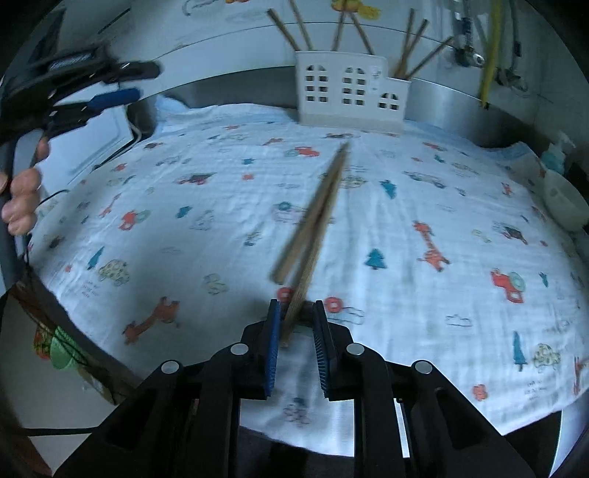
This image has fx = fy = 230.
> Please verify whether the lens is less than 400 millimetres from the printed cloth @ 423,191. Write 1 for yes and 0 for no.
1
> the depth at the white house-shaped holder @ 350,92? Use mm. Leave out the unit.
299
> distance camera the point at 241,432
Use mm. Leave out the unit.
84
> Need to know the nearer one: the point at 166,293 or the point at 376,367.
point at 376,367
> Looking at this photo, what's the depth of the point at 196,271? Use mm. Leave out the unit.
157
